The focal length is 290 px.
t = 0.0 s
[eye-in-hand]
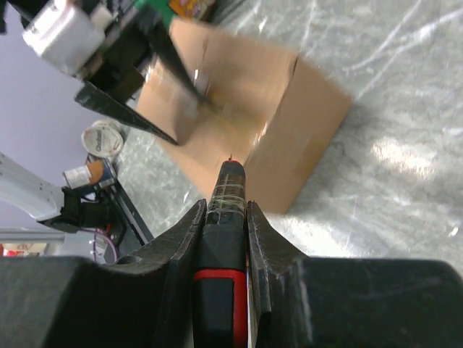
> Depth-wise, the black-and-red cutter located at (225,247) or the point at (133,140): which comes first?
black-and-red cutter located at (225,247)
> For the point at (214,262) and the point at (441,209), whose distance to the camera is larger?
point at (441,209)
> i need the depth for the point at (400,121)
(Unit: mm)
271
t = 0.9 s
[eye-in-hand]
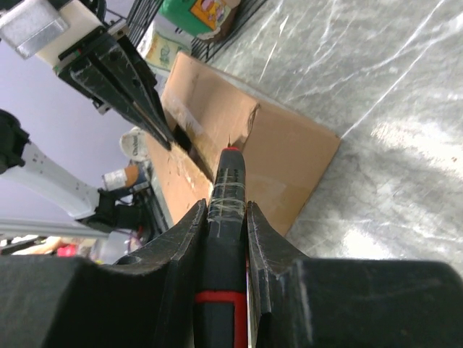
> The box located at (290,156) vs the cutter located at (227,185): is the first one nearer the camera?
nope
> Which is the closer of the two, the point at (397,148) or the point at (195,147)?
point at (397,148)
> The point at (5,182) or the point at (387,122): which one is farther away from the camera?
point at (5,182)
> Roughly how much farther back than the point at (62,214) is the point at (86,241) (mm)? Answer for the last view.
200
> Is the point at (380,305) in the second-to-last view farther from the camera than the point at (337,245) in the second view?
nope
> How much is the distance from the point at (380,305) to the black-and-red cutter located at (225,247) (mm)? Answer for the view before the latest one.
80
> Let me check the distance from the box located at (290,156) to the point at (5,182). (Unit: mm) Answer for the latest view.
917
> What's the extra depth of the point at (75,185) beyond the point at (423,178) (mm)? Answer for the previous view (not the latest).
422
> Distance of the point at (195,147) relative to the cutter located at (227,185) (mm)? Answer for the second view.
177
